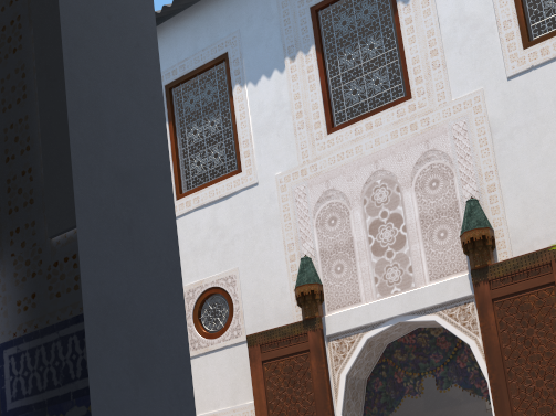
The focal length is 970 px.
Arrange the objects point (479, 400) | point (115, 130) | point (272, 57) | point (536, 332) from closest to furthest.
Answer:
point (115, 130) < point (536, 332) < point (272, 57) < point (479, 400)

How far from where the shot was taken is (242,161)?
283 inches

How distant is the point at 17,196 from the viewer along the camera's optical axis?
1.22 metres

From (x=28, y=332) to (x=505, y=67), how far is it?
17.5 feet

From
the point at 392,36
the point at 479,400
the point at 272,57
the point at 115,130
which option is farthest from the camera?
the point at 392,36

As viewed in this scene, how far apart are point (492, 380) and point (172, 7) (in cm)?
404

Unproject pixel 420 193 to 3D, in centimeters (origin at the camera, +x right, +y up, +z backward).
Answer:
(89, 8, -626)

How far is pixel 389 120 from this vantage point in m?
6.53

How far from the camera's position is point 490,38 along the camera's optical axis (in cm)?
626

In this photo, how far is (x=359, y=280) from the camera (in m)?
6.37

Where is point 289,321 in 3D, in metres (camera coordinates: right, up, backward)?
(0.08, -0.77, -6.63)

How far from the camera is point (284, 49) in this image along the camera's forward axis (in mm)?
7204

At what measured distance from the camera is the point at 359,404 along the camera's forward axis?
6.38 metres

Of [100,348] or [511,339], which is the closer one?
[100,348]

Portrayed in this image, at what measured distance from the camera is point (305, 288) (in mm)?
6452

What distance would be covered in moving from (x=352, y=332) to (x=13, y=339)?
17.2 ft

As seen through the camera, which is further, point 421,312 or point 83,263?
point 421,312

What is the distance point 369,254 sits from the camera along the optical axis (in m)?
6.37

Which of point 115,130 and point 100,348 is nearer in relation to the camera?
point 100,348

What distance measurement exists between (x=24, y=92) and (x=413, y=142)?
5266mm

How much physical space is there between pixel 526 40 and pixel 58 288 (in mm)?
5361

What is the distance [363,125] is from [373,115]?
9 cm

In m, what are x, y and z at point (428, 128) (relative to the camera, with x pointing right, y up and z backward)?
(0.94, 0.48, -6.35)
